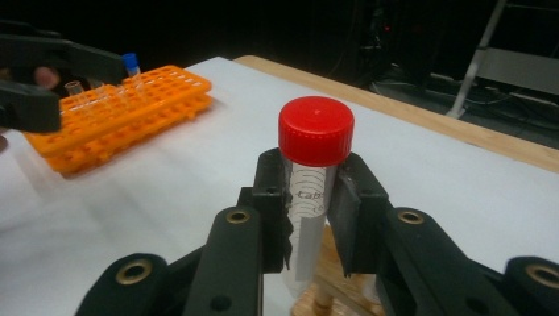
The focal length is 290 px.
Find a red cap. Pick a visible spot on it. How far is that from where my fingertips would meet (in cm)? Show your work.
Where the fingertips would meet: pixel (301, 174), depth ≈ 11.2 cm
Red cap: pixel (315, 116), depth ≈ 7.1 cm
Forward = object depth - fingertip depth = 7.1 - 11.2 = -4.1 cm
Right of the fingertips ≈ 0.0 cm
Down from the fingertips ≈ -1.7 cm
Distance = √(forward² + right² + down²) = √((-4.1)² + 0.0² + (-1.7)²) = 4.4 cm
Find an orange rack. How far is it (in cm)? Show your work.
Location: (114, 115)
Opposite edges: (35, 147), (210, 89)
Span in the image = √((210 - 35)² + (147 - 89)²) = 184 px
Actual span ≈ 23.3 cm
Depth = focal length × actual span / span in the image = 290 × 23.3 / 184 = 36.7 cm
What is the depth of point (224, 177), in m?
0.350
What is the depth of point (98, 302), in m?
0.047
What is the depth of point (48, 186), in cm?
33.9
